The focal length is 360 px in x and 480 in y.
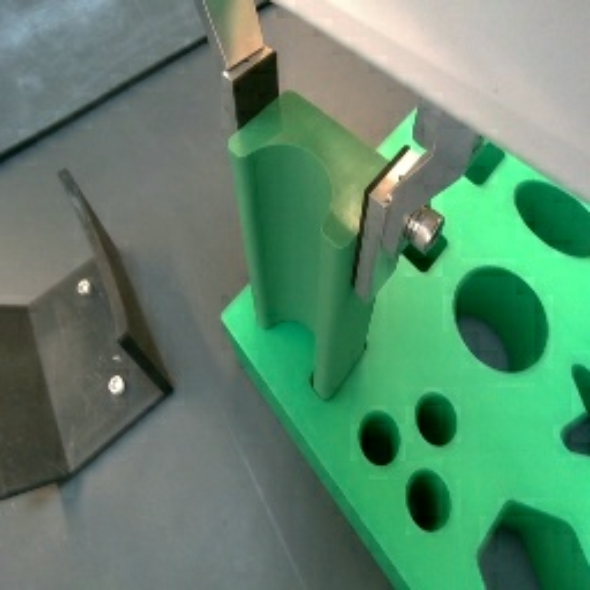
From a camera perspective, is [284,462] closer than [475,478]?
No

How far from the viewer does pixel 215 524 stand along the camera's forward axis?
229 millimetres

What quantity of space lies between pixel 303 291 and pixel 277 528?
0.386 ft

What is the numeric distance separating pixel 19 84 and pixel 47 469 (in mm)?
306

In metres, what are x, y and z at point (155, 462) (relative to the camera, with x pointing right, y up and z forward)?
(-0.091, -0.086, 0.246)

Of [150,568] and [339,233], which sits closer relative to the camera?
[339,233]

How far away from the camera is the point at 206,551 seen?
22.3 centimetres

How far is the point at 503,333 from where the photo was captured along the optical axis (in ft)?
0.821

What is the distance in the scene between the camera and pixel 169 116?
37.8 centimetres

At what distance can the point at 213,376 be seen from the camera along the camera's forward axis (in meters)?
0.266

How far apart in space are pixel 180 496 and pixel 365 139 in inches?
10.95

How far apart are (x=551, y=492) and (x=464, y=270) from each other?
100mm

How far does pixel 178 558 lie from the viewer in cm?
22.3

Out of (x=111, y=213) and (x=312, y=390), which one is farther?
(x=111, y=213)

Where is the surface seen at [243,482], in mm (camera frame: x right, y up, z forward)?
(-30, -93, 237)

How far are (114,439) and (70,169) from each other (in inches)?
8.86

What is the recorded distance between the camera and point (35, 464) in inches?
9.07

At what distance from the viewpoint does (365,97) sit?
366 mm

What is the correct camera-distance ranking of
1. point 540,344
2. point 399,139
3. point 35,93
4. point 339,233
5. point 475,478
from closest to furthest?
point 339,233
point 475,478
point 540,344
point 399,139
point 35,93

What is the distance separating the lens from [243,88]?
0.141 metres

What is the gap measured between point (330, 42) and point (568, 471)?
0.372 metres

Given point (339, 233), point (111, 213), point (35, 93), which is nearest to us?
point (339, 233)

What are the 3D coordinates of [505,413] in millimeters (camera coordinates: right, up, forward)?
(117, -48, 191)
